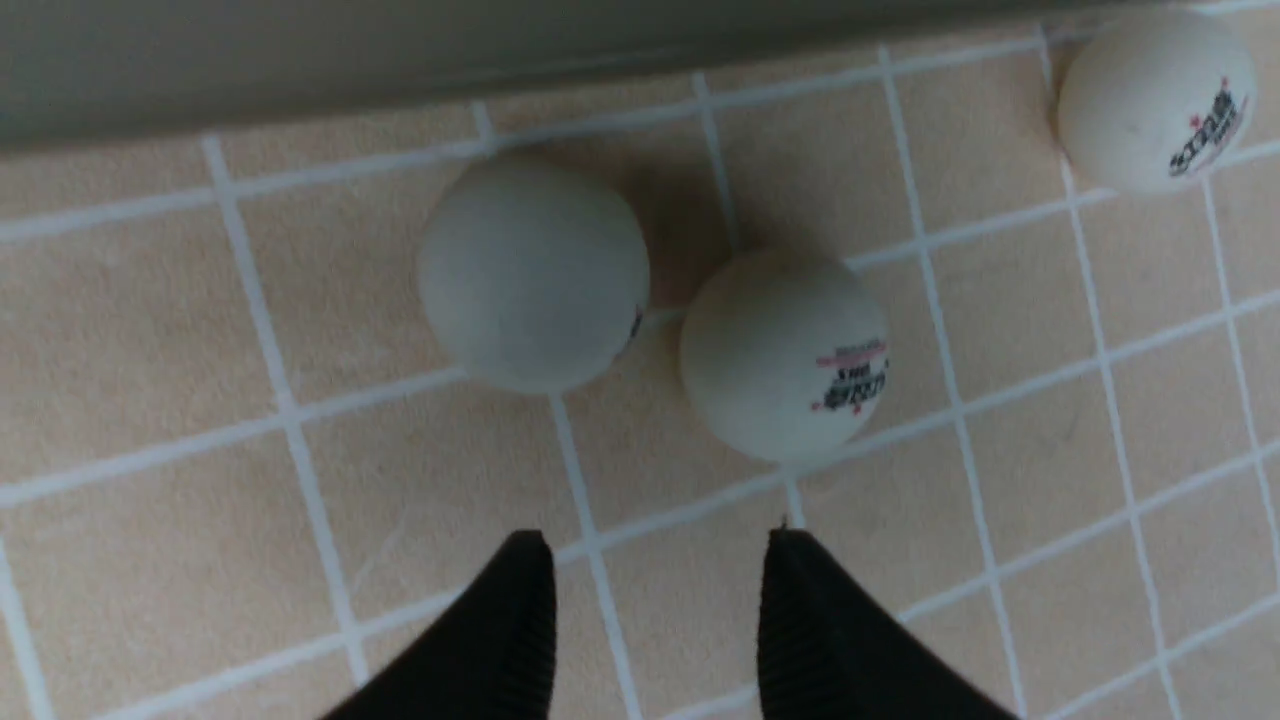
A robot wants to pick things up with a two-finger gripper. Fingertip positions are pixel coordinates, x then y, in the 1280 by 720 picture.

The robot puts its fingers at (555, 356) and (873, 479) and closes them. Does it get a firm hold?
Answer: No

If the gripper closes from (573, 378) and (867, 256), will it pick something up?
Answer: No

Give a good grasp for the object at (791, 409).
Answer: [[736, 202], [751, 511]]

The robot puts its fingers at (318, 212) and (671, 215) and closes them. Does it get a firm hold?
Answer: Yes

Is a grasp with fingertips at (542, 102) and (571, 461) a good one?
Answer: Yes

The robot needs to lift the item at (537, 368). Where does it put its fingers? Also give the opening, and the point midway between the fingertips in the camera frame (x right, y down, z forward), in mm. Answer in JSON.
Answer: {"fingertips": [[443, 122], [576, 440]], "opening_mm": 63, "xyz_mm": [-24, -16, 167]}

